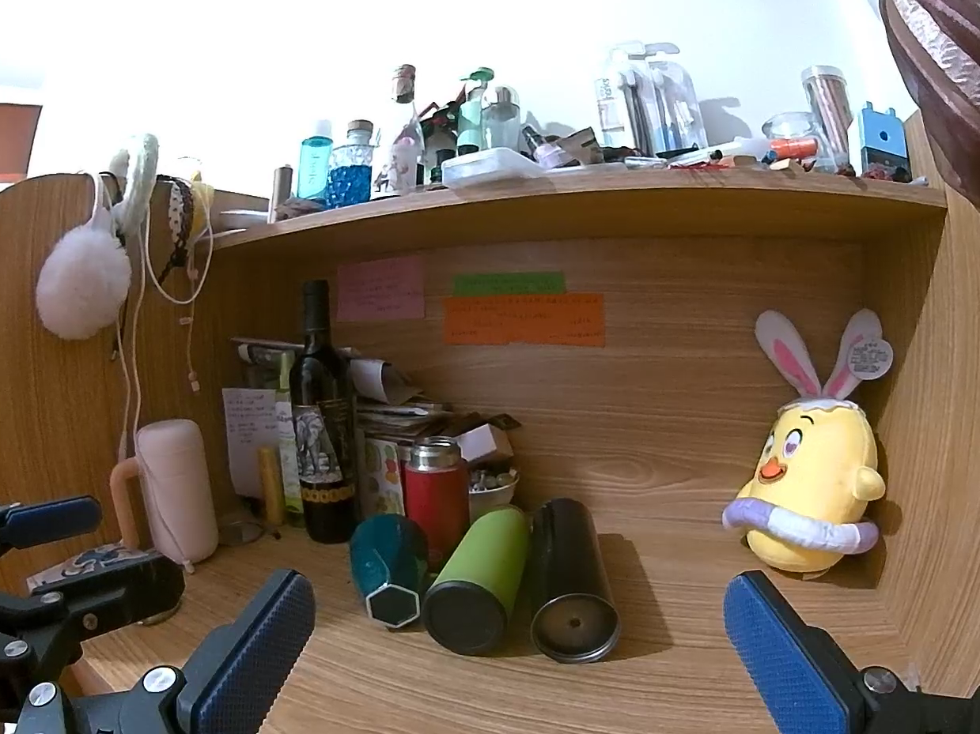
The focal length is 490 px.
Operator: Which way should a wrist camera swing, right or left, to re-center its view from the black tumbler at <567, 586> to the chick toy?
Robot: right
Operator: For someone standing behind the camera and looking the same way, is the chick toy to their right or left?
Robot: right
